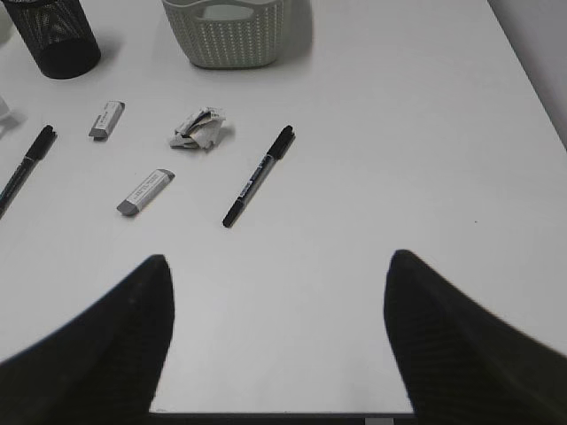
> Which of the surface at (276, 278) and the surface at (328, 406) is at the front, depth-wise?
the surface at (328, 406)
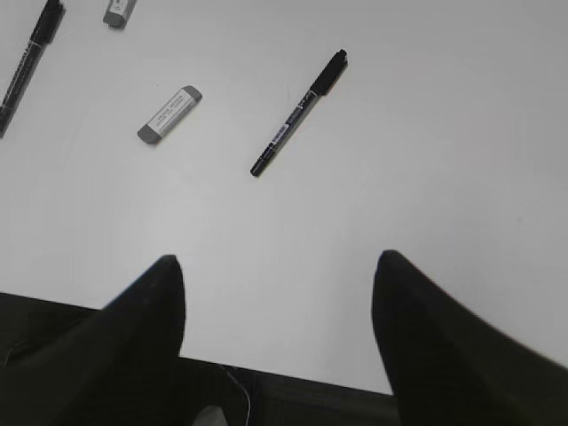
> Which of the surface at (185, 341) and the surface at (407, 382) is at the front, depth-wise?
the surface at (407, 382)
